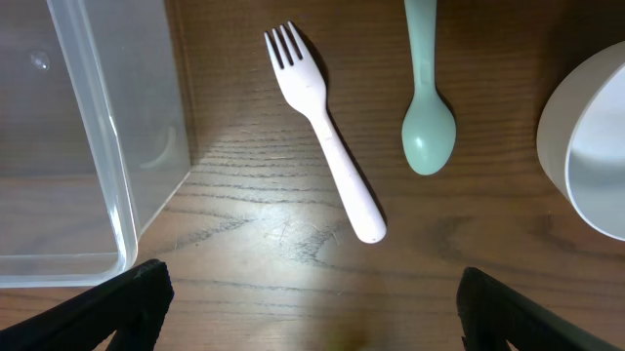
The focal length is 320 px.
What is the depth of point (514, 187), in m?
0.219
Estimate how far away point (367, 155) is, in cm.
21.3
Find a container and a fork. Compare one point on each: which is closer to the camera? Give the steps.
Container: pixel (79, 229), depth ~ 23.9 cm
Fork: pixel (300, 79), depth ~ 18.6 cm
Comparison: 18.6 < 23.9
Answer: fork
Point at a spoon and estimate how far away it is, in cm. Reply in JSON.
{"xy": [428, 130], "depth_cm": 19.7}
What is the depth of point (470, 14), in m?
0.181
